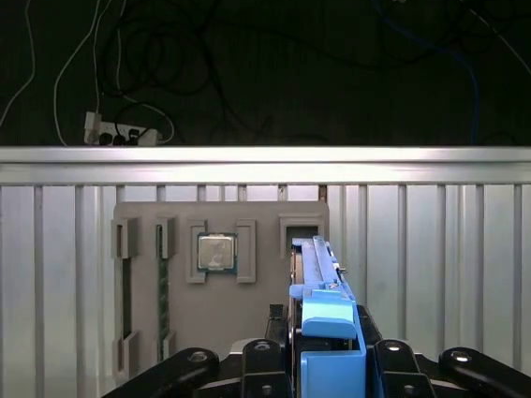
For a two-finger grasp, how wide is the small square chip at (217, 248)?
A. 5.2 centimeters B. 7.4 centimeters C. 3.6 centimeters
C
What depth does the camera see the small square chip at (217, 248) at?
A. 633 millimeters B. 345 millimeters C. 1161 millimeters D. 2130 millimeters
B
